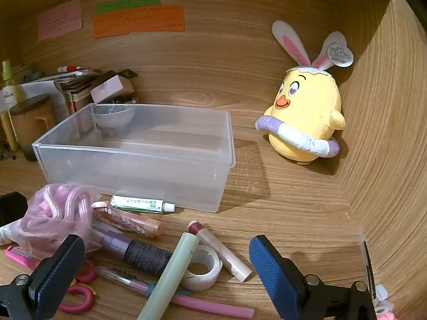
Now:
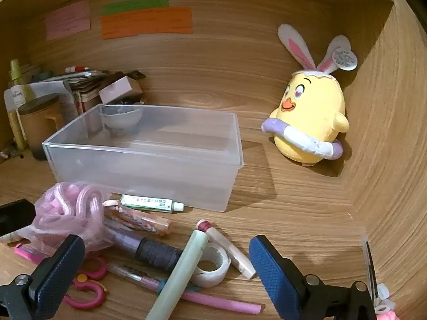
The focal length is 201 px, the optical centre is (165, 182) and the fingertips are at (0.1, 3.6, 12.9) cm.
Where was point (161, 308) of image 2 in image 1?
[151, 312]
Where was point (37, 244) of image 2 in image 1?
[25, 248]
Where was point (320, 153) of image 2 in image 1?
[316, 151]
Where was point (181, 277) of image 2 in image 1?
[170, 280]
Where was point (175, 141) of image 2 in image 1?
[167, 140]
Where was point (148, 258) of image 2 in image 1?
[137, 261]
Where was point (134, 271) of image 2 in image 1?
[123, 274]
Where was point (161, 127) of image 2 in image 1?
[153, 127]
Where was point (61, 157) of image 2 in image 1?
[51, 158]
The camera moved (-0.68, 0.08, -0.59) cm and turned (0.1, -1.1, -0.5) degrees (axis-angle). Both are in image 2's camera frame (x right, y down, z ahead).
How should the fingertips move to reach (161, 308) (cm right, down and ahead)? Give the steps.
In image 1: (151, 312)
Lens distortion: too large to triangulate
Depth by eye ≈ 13.2 cm
Right of the camera ≈ -0.3 cm
Down from the camera ≈ 9.7 cm
Offset = (right, down, depth) - fingertips = (-0.3, 9.7, 13.2) - (0.1, 3.6, 12.9) = (-0.4, 6.1, 0.3) cm
Would closing now pinch that exact spot? no
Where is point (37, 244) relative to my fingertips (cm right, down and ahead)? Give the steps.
In image 1: (25, 248)
Lens distortion: too large to triangulate
Depth by eye ≈ 14.8 cm
Right of the camera ≈ -11.6 cm
Down from the camera ≈ 5.7 cm
Offset = (right, down, depth) - fingertips = (-11.6, 5.7, 14.8) - (0.1, 3.6, 12.9) = (-11.7, 2.1, 1.9) cm
Would closing now pinch that exact spot? no
